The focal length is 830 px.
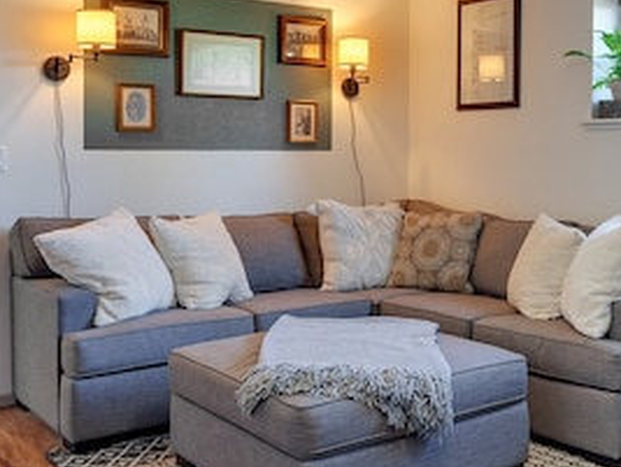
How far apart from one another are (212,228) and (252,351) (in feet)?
3.74

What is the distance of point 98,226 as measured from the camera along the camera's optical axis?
3748 mm

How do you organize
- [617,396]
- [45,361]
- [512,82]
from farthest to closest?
1. [512,82]
2. [45,361]
3. [617,396]

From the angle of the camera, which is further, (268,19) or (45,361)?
(268,19)

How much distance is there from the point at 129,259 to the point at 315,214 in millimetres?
1178

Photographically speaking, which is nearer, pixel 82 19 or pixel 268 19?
pixel 82 19

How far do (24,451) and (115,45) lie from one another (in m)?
1.85

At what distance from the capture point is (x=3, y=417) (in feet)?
12.9

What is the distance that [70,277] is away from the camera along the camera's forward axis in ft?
11.7

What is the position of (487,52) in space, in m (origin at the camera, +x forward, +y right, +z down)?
(4.55, 1.00, -1.03)

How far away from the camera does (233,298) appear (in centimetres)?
394

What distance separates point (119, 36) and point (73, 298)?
1420 mm

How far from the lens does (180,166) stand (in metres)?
4.44

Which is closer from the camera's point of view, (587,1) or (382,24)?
(587,1)

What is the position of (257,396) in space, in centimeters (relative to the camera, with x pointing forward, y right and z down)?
(257, -15, 48)

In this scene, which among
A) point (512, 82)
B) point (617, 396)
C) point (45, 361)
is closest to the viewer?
point (617, 396)

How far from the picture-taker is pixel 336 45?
15.7 ft

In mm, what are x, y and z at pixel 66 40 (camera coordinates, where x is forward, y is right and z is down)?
(4084, -1131, -921)

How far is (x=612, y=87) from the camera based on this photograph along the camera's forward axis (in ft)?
12.7

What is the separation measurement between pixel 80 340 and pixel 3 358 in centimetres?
87

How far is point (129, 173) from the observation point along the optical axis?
431 cm

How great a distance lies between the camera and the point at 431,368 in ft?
8.73

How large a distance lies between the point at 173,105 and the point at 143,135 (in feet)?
0.73
